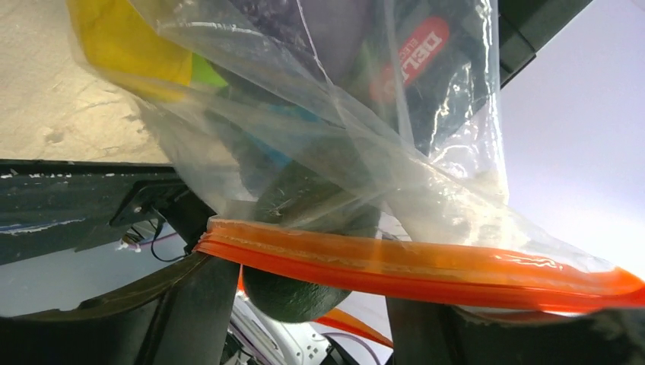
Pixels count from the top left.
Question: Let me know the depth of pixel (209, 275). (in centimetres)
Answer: ~10.5 centimetres

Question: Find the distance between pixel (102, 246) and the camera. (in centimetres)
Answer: ~41.7 centimetres

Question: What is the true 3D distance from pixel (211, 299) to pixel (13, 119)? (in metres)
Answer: ~0.208 metres

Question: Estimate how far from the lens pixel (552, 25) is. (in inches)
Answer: ~9.3 inches

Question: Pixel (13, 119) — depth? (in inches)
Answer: ~8.2 inches

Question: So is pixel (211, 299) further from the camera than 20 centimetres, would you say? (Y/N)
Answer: N

